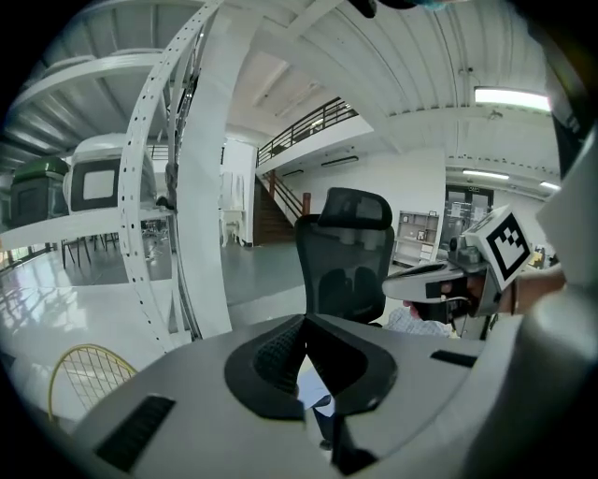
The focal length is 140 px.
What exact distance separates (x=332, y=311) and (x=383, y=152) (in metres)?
3.979

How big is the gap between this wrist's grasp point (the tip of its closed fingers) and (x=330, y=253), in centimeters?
49.0

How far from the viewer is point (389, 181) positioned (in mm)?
2942

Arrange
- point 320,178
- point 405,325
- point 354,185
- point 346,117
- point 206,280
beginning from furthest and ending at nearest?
point 320,178, point 354,185, point 346,117, point 206,280, point 405,325

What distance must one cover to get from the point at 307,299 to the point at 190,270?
63.0 centimetres

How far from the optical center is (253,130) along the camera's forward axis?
5691mm

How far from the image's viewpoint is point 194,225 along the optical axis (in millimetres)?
614

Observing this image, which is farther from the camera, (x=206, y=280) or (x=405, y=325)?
(x=206, y=280)

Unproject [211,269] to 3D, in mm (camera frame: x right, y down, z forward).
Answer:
(-506, 152, 709)

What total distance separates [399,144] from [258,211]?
3386 millimetres

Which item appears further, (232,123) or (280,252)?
(232,123)

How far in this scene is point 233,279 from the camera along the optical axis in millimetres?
1413

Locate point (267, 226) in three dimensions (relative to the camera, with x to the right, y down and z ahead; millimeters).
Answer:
(-883, -423, 3610)

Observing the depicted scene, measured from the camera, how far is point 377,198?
0.573 m

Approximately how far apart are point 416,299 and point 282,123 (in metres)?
9.020

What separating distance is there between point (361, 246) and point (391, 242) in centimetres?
19.8

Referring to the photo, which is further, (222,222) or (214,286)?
(222,222)

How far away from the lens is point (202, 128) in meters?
0.513

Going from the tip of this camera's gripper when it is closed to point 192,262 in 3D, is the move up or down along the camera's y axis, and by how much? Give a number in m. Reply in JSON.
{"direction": "down", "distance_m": 0.049}

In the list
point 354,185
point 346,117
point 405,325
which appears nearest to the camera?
point 405,325

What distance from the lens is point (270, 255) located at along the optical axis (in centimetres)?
234.1

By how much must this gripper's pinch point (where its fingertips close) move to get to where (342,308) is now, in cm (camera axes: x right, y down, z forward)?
(18.0, 24.6, 48.9)

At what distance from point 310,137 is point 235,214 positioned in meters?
2.683

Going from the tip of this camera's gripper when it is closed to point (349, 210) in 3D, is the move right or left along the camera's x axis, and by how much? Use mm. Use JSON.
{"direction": "right", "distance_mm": 192}

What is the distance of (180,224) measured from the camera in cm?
56.7

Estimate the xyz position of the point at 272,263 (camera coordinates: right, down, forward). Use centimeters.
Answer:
(-42.0, 29.5, 200.0)

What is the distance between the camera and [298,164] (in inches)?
189.91
